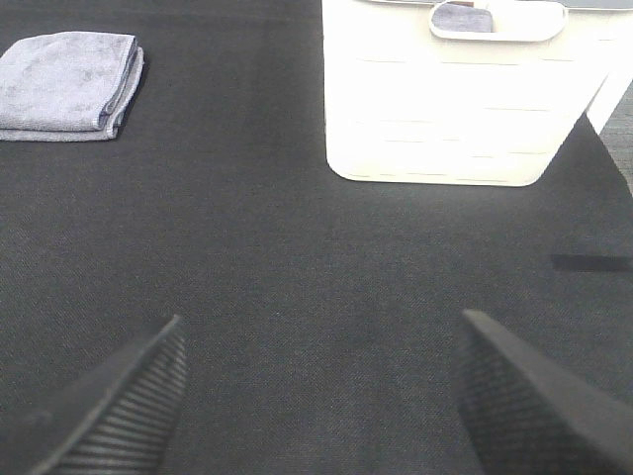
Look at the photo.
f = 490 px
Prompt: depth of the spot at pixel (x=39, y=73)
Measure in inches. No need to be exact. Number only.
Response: 22

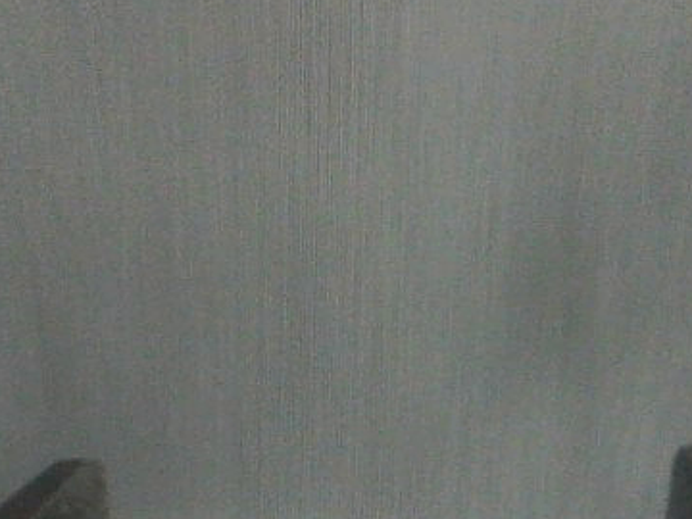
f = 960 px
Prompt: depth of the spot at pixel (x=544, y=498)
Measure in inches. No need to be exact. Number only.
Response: 13

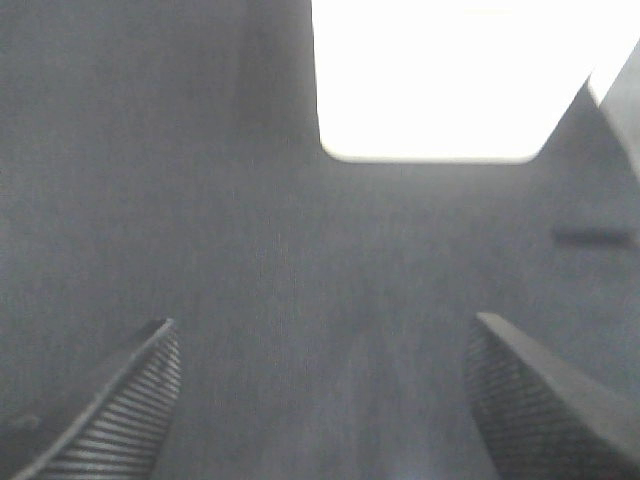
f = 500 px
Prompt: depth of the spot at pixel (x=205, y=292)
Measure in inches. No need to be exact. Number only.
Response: 16

